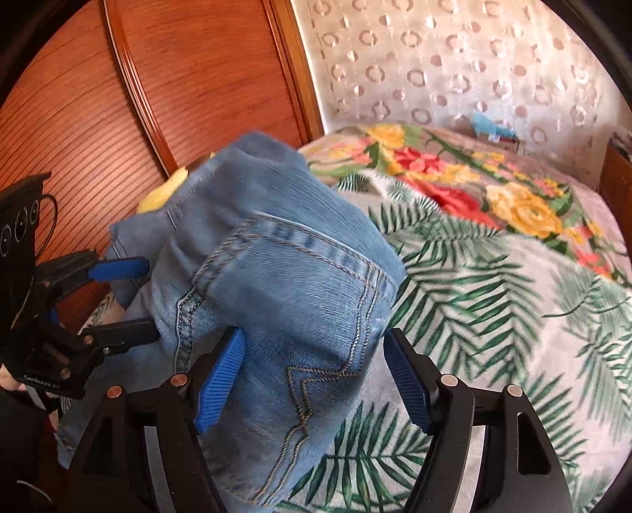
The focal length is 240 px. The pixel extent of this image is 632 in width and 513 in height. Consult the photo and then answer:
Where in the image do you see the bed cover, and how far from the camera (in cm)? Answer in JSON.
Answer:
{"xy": [494, 300], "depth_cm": 14.8}

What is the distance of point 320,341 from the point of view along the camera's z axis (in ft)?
0.372

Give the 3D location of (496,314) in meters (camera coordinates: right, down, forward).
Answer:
(0.128, 0.028, 0.141)

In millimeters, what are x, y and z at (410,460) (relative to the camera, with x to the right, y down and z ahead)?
(51, 98, 99)

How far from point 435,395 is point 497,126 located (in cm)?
177.9

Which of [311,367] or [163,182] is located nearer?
[311,367]

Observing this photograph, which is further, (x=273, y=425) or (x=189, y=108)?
(x=189, y=108)

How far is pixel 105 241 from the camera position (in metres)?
0.542

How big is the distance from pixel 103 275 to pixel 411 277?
0.764 feet

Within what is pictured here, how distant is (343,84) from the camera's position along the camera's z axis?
155.1 centimetres

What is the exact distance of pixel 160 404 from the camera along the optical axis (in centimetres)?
6.2

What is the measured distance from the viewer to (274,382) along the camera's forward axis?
0.115m

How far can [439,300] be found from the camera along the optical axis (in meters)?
0.161

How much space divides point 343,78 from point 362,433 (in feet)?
7.033

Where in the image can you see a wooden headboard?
(166, 79)

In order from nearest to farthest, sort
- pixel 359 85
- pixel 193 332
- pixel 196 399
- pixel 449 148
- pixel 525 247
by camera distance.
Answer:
pixel 196 399, pixel 193 332, pixel 525 247, pixel 449 148, pixel 359 85

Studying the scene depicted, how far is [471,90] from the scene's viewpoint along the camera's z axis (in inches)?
41.03

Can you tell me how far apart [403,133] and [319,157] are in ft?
1.413

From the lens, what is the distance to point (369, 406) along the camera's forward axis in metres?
0.126
